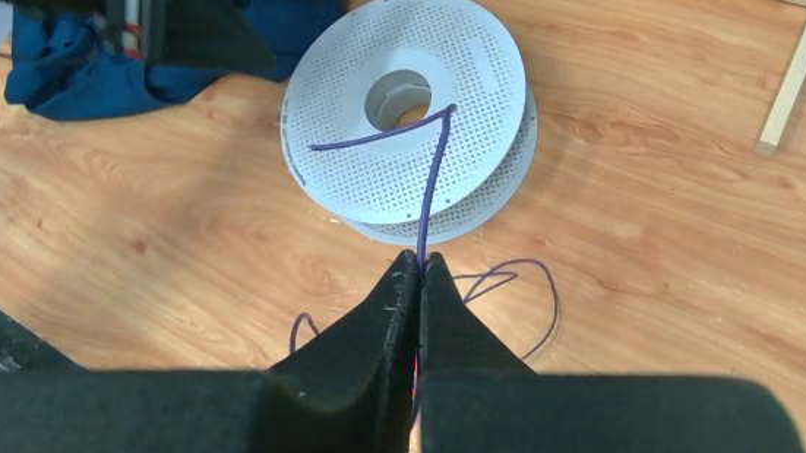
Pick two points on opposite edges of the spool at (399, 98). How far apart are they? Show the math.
Real size ~ 20.6 cm
Opposite edges: (371, 4), (442, 240)
Size in the image = sqrt((442 - 371)**2 + (240 - 4)**2) = 246 px
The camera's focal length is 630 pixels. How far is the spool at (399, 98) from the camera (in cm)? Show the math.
Depth = focal length * real size / size in the image = 630 * 20.6 / 246 = 52.8 cm
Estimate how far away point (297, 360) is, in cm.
8.4
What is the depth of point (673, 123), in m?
0.492
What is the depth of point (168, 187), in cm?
60.2
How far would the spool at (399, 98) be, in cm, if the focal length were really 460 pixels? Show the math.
Depth = focal length * real size / size in the image = 460 * 20.6 / 246 = 38.5 cm
